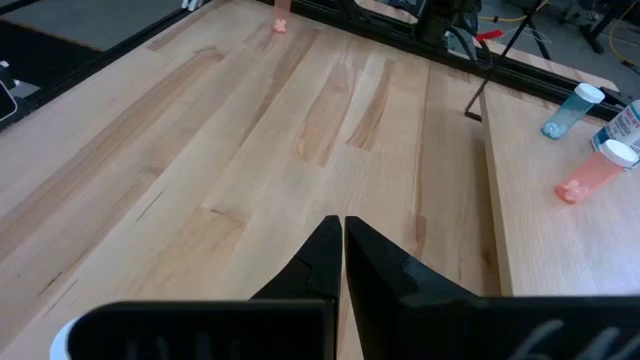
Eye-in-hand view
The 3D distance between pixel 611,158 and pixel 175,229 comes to 36.0 centimeters.
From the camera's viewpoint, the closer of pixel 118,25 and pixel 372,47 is pixel 372,47.
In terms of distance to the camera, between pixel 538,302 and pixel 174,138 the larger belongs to pixel 174,138.
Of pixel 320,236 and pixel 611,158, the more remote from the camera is pixel 611,158.
